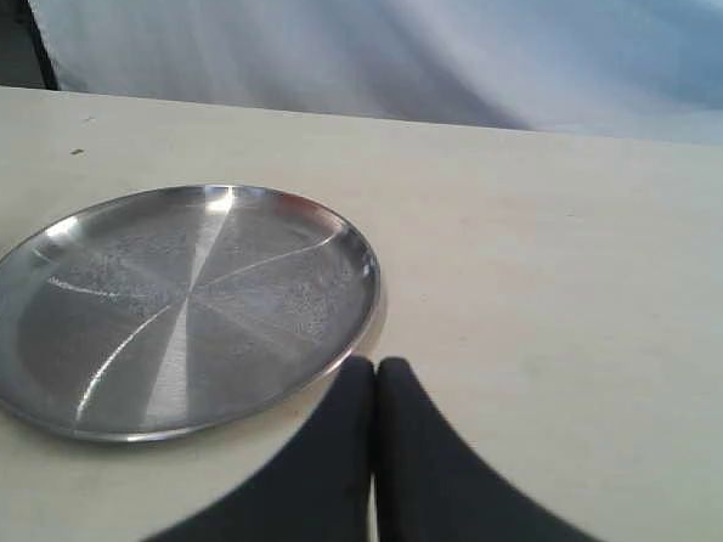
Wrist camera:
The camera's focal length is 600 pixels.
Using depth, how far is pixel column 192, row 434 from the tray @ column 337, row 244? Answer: About 7.3 in
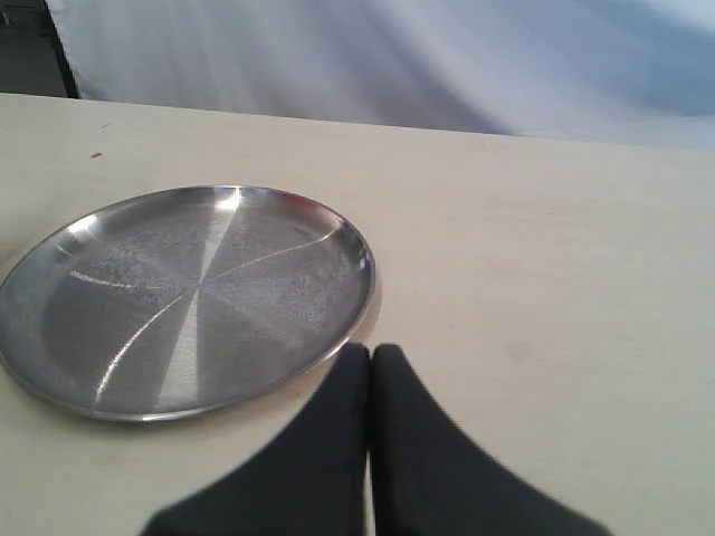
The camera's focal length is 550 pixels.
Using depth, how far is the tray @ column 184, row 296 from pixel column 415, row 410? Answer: About 13.5 in
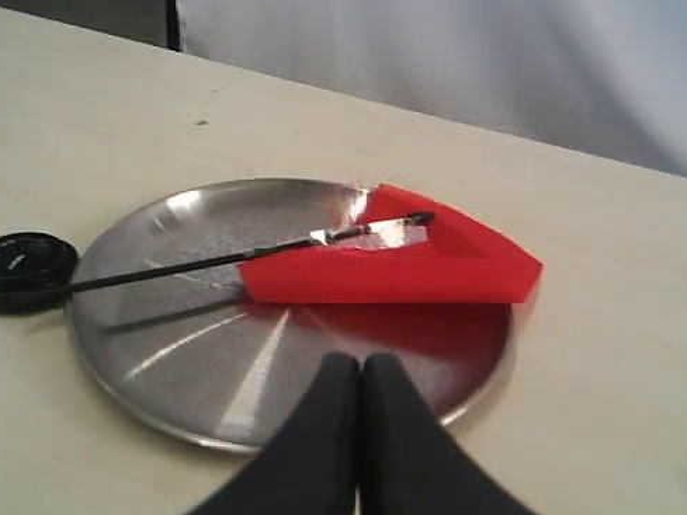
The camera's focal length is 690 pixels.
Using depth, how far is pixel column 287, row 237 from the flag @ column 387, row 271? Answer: About 3.6 in
